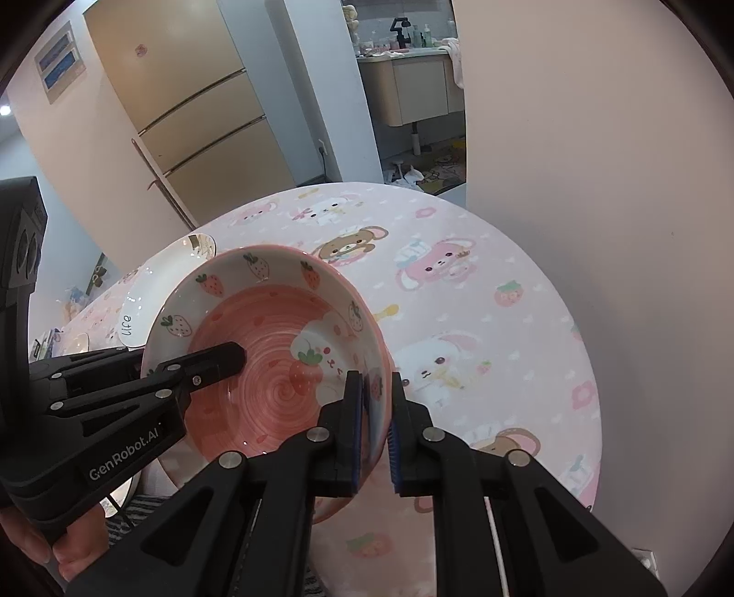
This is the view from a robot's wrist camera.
**Question:** Let me know the depth of pixel <418, 284>.
**Answer:** 10.7 inches.

**Question:** Distance of pixel <602, 271> from the lens?
**Answer:** 10.7 inches.

**Question:** Please tell me the depth of pixel <214, 435> as seen from the camera.
**Answer:** 5.2 inches.

**Question:** does the camera sit more than 2 inches from pixel <196, 413>
**Answer:** Yes.

**Question:** Any idea how far pixel <214, 435> is from pixel <590, 399>?
**Answer:** 10.8 inches.

**Question:** Guess how far pixel <590, 399> is from the lens.
**Answer:** 6.6 inches.

